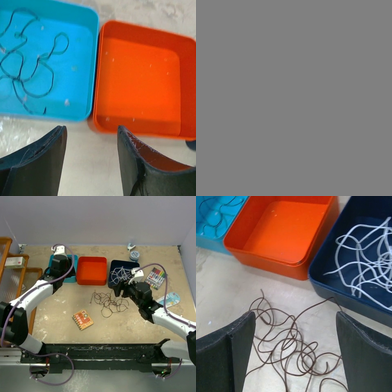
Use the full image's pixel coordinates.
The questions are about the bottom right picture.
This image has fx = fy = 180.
Along the approach axis only, how far from the fingertips to the navy tray at pixel (366, 310), in cm?

5.9

left/right distance from the fingertips to the navy tray at pixel (366, 310)
Answer in cm. Count right as positive.

9.8

